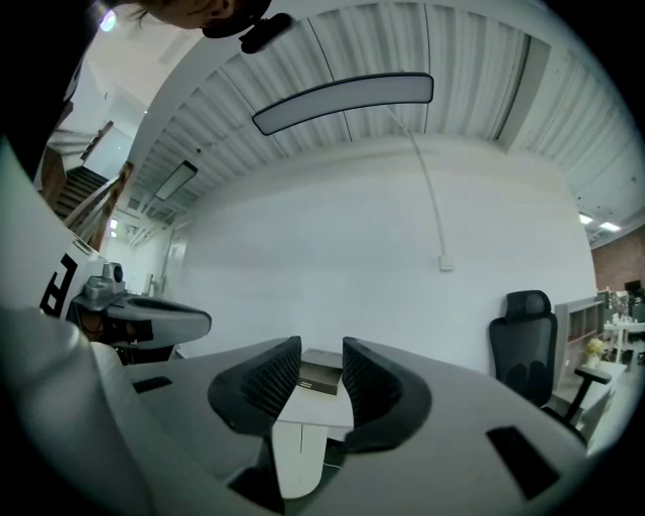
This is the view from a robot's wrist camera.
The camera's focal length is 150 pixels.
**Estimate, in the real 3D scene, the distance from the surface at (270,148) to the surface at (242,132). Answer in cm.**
The surface at (242,132) lies at a distance from the surface at (270,148) of about 36 centimetres.

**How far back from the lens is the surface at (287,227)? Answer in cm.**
The camera is separated from the surface at (287,227) by 125 centimetres.

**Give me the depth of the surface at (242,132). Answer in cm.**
In camera coordinates, the surface at (242,132) has a depth of 121 centimetres.

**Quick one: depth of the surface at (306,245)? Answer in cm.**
Looking through the camera, the surface at (306,245) is about 114 centimetres away.

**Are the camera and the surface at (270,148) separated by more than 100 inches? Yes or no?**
no

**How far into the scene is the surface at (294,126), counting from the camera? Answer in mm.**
From the viewpoint of this photo, the surface at (294,126) is 1206 millimetres away.

